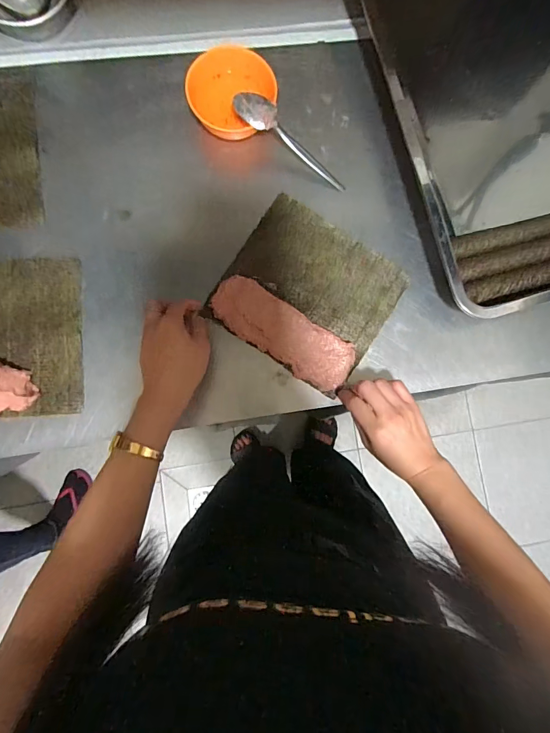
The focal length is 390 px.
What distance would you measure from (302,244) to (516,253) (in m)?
0.264

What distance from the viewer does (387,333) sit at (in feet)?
1.621

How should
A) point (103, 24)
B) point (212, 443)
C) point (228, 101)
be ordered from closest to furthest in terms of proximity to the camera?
point (228, 101), point (103, 24), point (212, 443)

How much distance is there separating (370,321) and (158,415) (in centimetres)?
28.0

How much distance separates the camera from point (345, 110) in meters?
0.517

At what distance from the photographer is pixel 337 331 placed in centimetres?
48.8

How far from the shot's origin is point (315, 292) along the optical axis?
49.0 cm

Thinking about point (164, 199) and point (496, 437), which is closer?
point (164, 199)

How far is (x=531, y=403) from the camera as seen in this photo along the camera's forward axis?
133.1 centimetres

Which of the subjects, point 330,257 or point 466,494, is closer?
point 466,494

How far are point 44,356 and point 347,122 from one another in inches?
18.99

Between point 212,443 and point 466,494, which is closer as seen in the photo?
point 466,494

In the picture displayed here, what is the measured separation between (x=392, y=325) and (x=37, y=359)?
0.430 meters

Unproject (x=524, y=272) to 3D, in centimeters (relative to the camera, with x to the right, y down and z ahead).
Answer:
(30.9, -11.7, 48.4)

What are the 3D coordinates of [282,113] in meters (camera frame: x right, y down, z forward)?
(0.010, -0.330, 0.510)

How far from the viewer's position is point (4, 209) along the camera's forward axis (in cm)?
46.7

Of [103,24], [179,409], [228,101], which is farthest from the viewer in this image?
[103,24]

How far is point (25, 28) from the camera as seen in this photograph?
0.502 metres

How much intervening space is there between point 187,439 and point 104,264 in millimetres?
870

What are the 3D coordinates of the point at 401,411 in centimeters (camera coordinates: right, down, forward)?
(13.6, 4.9, 42.0)

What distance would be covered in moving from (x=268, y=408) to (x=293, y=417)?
2.607 ft

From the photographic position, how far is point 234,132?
488mm

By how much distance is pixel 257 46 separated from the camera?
51.2cm
